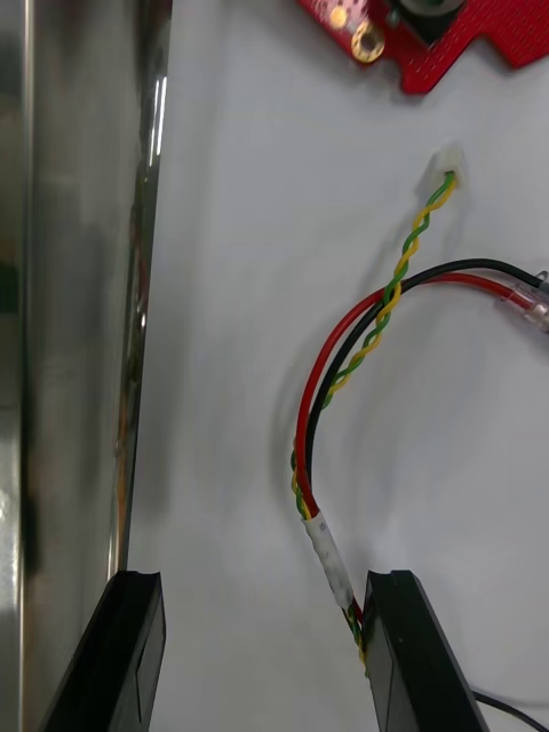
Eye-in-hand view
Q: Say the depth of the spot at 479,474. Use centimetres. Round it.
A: 11
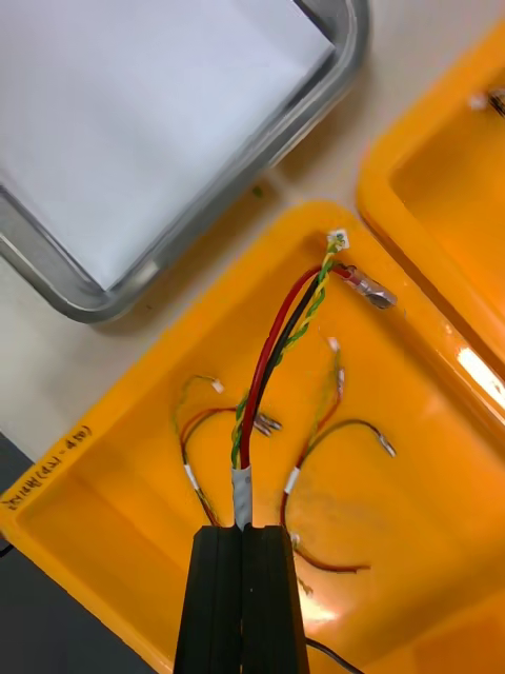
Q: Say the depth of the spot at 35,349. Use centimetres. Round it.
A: 32
